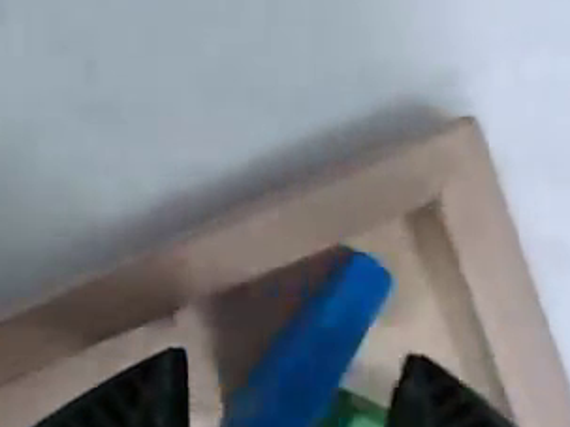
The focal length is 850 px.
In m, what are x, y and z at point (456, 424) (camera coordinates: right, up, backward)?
(0.022, -0.027, -0.109)

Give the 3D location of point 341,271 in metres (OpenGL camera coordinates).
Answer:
(0.009, -0.009, -0.134)

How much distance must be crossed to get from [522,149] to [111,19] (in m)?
0.069

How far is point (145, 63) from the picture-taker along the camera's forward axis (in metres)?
0.130

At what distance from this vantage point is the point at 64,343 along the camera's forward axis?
12.9cm

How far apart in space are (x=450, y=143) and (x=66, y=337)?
0.066 m

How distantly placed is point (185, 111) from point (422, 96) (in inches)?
1.50

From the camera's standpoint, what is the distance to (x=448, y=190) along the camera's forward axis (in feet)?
0.438

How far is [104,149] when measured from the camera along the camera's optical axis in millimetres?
131

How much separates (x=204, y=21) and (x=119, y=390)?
5.7cm

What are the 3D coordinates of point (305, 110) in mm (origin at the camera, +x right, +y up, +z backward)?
(3, 16, -135)

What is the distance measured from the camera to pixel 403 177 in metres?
0.132

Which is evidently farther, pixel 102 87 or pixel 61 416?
pixel 102 87

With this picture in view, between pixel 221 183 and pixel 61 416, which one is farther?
pixel 221 183

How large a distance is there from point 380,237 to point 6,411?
0.220ft

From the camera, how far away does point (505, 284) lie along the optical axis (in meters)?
0.140

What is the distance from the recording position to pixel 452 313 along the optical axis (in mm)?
140

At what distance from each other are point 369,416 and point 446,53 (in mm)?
60

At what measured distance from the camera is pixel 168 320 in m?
0.136

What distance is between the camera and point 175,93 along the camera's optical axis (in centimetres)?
13.1

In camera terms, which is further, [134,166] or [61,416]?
[134,166]
